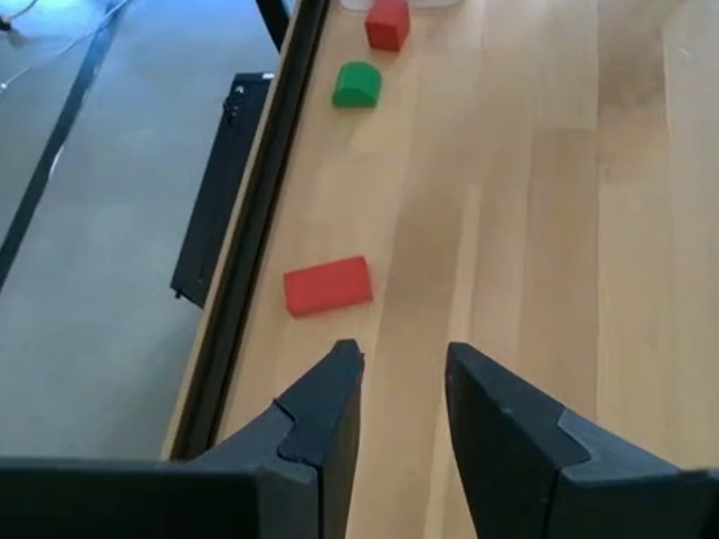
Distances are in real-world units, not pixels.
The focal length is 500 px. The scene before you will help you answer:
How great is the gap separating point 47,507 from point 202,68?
6.237ft

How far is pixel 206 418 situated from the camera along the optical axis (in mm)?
336

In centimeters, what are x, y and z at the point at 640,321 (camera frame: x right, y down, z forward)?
(18.0, 3.3, 31.9)

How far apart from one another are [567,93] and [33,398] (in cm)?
146.3

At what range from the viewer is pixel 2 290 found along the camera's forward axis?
1.491 meters

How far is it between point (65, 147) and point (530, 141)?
1754 mm

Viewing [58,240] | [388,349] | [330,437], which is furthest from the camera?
[58,240]

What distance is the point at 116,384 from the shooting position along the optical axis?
1.285 metres

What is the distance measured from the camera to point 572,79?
404mm

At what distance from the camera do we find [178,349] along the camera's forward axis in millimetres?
1292

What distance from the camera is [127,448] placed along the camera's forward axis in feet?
3.969

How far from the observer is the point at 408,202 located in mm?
387

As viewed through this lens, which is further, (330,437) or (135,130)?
(135,130)

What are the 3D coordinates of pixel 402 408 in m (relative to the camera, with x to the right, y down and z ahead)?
(0.028, 0.090, 0.325)

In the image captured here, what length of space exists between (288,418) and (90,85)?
210.1cm

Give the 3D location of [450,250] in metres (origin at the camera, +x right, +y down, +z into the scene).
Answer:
(0.065, -0.014, 0.364)

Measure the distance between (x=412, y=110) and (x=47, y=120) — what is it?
1.826m

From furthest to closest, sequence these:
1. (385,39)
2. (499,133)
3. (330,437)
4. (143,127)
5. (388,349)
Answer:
(143,127) > (385,39) > (499,133) > (388,349) > (330,437)

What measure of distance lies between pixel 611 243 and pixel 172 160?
148.0 centimetres

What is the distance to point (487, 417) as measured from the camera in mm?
78

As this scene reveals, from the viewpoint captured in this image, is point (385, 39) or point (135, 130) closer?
point (385, 39)

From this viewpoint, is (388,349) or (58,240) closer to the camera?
(388,349)

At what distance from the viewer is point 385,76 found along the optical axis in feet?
1.449
